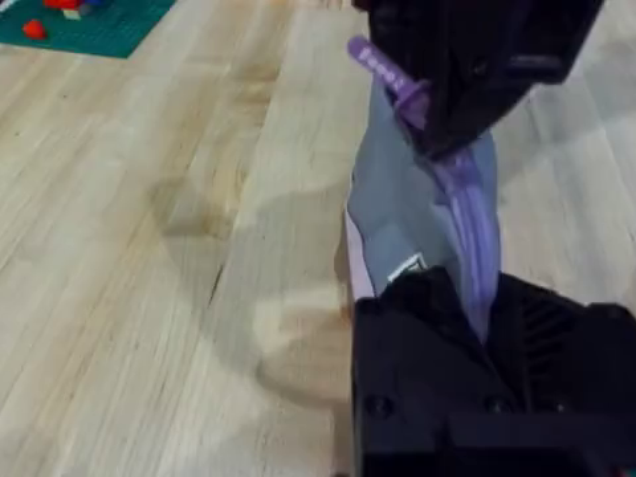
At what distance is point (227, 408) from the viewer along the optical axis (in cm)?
25.7

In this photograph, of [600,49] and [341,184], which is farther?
[600,49]

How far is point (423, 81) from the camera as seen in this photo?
18.0 centimetres

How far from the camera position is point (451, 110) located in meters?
0.166

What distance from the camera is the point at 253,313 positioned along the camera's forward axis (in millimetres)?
292

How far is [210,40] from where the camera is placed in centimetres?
48.3

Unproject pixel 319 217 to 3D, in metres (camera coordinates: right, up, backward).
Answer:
(0.002, 0.014, -0.338)

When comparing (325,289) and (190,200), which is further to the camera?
(190,200)

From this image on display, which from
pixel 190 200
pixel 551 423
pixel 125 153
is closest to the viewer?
pixel 551 423

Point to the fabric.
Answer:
[410, 199]

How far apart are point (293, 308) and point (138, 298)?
0.312ft

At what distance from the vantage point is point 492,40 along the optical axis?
0.441 ft

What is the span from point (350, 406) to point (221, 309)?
0.317 ft

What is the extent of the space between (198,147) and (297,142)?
7.8 centimetres

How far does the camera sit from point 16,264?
0.321m

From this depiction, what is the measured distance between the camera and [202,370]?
10.65 inches

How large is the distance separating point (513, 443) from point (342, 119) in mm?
349

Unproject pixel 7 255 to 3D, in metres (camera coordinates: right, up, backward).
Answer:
(-0.201, -0.011, -0.326)
